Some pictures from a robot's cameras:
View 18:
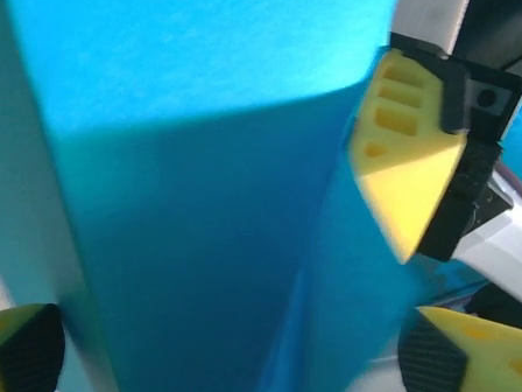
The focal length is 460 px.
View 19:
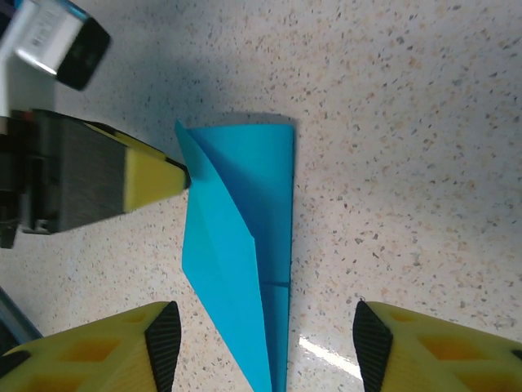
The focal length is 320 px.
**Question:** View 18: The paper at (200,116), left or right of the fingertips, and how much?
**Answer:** About 0.4 cm to the left, I think.

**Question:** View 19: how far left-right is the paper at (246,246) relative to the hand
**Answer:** Should be 1.1 cm to the left.

